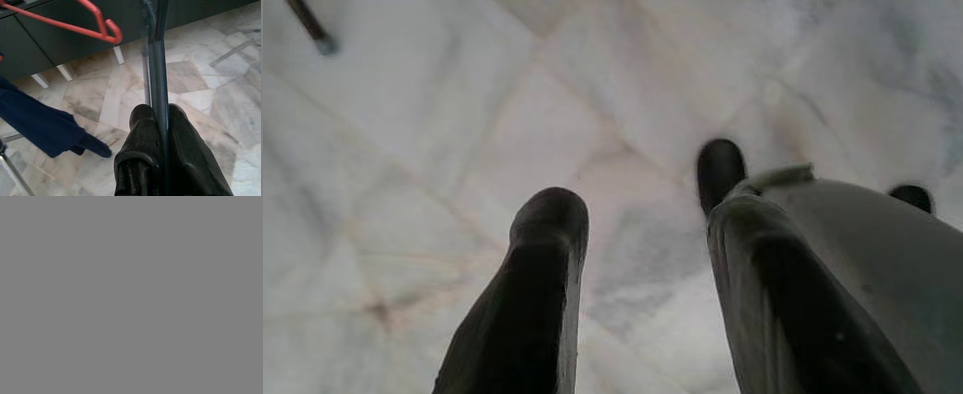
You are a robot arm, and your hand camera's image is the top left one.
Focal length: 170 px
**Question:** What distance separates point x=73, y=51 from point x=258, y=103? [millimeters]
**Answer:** Around 992 mm, point to point.

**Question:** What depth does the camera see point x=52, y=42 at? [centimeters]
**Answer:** Somewhere near 85.5 cm.

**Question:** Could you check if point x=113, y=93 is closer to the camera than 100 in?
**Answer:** yes

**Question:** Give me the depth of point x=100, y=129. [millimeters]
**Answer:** Maybe 912 mm.

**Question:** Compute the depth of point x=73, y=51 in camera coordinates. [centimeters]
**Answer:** 91.9 cm from the camera.

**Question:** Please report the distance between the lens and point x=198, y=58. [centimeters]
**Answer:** 104.6 cm.

